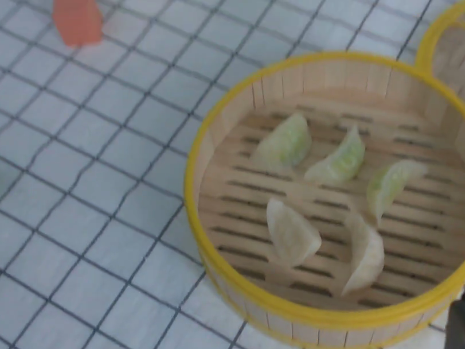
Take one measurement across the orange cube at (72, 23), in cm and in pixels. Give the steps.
Real span ≈ 4.7 cm
Edges: (53, 23), (102, 23)
Apparent span = 102 − 53 = 49 px
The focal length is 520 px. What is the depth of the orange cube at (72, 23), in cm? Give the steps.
Depth = focal length × real span ÷ apparent span = 520 × 4.7 ÷ 49 = 49.9 cm
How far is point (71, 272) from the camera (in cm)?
43.0
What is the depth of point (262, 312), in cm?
34.1
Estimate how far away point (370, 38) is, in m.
0.518
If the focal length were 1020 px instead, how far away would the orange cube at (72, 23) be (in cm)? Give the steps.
Depth = focal length × real span ÷ apparent span = 1020 × 4.7 ÷ 49 = 97.8 cm
